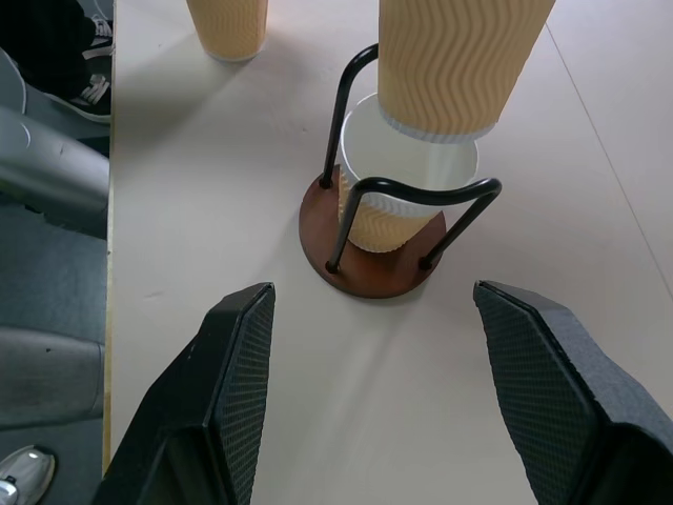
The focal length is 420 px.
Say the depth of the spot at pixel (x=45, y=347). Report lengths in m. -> 0.394 m
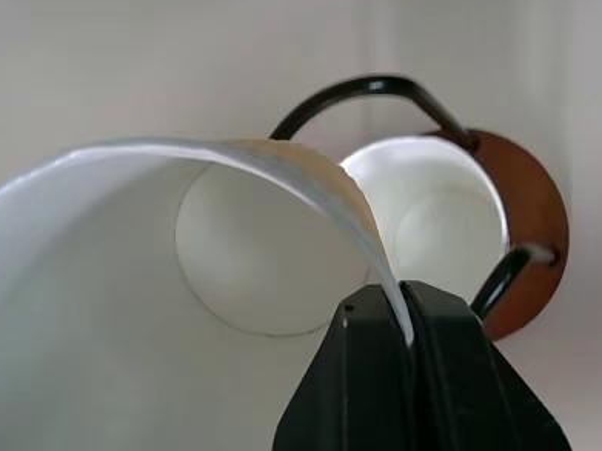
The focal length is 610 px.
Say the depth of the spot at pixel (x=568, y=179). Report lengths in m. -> 0.272 m
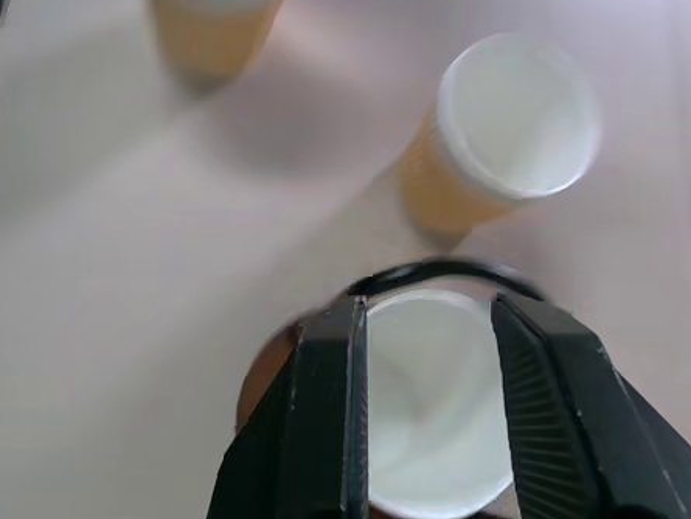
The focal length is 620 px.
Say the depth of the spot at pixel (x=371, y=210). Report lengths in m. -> 0.317 m
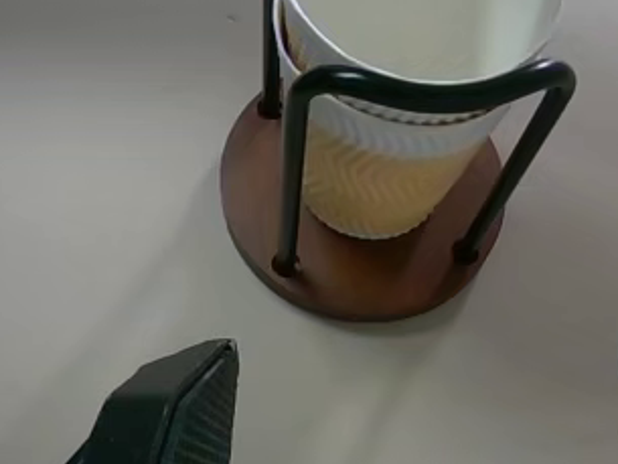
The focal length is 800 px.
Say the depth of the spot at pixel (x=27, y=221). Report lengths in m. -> 0.290 m
